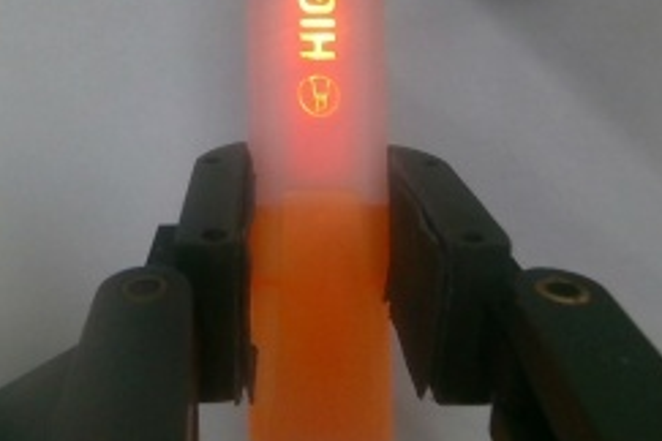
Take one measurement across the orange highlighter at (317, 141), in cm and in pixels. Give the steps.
Physical size ≈ 2.0 cm
Opposite edges: (251, 142), (384, 140)
Size in the image = √((384 − 251)² + (142 − 140)²) = 133 px
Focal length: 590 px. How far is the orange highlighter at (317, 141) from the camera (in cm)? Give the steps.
Depth = focal length × physical size / size in the image = 590 × 2.0 / 133 = 8.9 cm
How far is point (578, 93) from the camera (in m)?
0.149
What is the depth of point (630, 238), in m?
0.137
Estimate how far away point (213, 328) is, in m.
0.073
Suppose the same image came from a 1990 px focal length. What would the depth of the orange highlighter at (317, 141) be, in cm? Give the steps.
Depth = focal length × physical size / size in the image = 1990 × 2.0 / 133 = 29.9 cm
